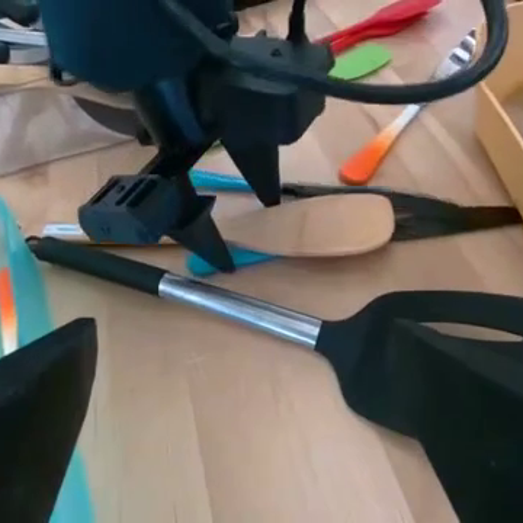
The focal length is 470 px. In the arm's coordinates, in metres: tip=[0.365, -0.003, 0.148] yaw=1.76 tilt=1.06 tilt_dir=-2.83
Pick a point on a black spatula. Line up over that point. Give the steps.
Black spatula: pixel (323, 337)
Going straight down, the gripper lands at: (297, 500)
Error right in the picture ≈ 0.025 m
Error up in the picture ≈ 0.083 m
Picture right, in the arm's axes = (cos(yaw), sin(yaw)) = (cos(1.76), sin(1.76)) = (-0.188, 0.982)
Picture up, in the arm's axes = (-sin(yaw), cos(yaw)) = (-0.982, -0.188)
Move = error right × picture right + error up × picture up = 0.025 × (-0.188, 0.982) + 0.083 × (-0.982, -0.188) = (-0.086, 0.009) m
Goal = tip + move = (0.365, -0.003) + (-0.086, 0.009) = (0.279, 0.006) m
Length of the move = √((-0.086)² + 0.009²) = 0.086 m
Lined up before the move (within 0.02 m)? 0.086 ≥ 0.02, so no
